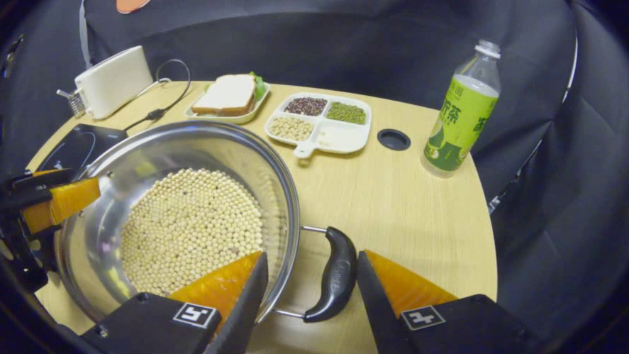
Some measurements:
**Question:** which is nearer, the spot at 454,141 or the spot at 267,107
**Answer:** the spot at 454,141

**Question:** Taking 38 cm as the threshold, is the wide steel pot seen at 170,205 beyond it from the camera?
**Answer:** no

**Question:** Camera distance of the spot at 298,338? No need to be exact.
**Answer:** about 16 cm

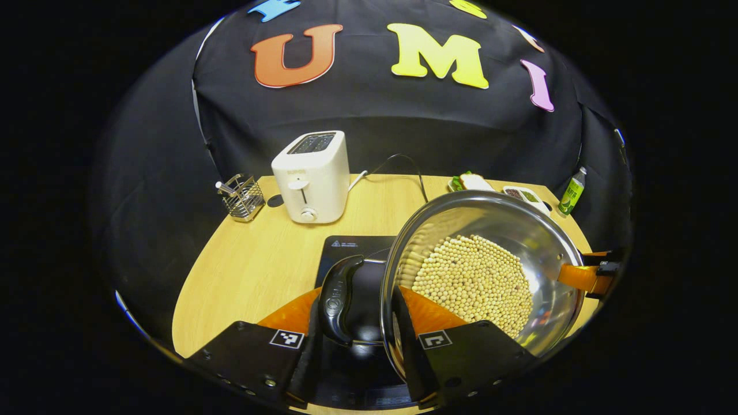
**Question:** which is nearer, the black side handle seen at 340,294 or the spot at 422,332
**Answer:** the spot at 422,332

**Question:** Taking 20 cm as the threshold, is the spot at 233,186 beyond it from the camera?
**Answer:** yes

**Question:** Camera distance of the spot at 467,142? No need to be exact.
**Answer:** about 53 cm

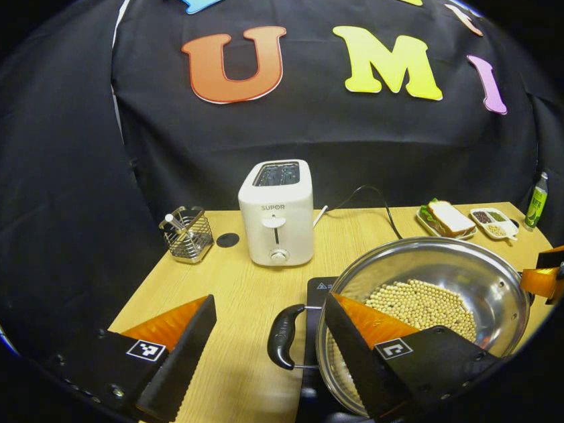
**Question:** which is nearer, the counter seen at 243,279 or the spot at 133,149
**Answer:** the counter seen at 243,279

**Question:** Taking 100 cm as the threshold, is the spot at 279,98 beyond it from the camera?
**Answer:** no

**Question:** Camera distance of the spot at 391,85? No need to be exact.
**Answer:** about 46 cm

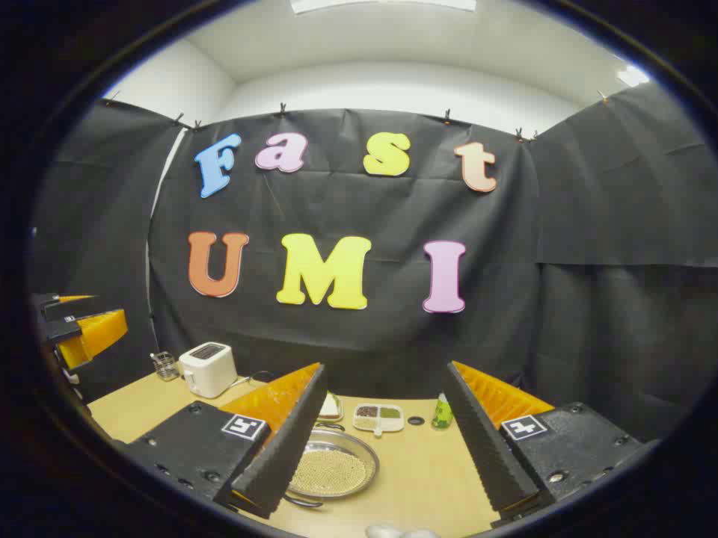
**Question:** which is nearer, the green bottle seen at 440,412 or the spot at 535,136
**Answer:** the green bottle seen at 440,412

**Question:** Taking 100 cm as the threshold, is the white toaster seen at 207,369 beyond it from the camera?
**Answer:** no

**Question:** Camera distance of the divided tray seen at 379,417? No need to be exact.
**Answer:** about 62 cm

